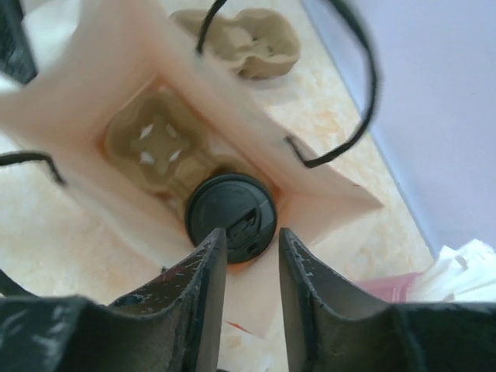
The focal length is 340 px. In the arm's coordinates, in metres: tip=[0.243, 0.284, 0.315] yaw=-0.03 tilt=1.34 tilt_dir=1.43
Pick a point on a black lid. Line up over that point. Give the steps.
Black lid: pixel (231, 204)
Where the gripper would land: (144, 303)
Error right in the image: about 0.046 m
Error up in the image: about 0.078 m
Image right, in the arm's axes = (cos(yaw), sin(yaw)) = (cos(-0.03), sin(-0.03)) = (1.000, -0.030)
Image up, in the arm's axes = (-sin(yaw), cos(yaw)) = (0.030, 1.000)
Move = error right * image right + error up * image up = 0.046 * (1.000, -0.030) + 0.078 * (0.030, 1.000) = (0.048, 0.077) m
New position = tip + move = (0.243, 0.284) + (0.048, 0.077) = (0.291, 0.361) m
Distance to move = sqrt(0.048^2 + 0.077^2) = 0.091 m
Lined up before moving (within 0.02 m)? 0.091 >= 0.02, so no
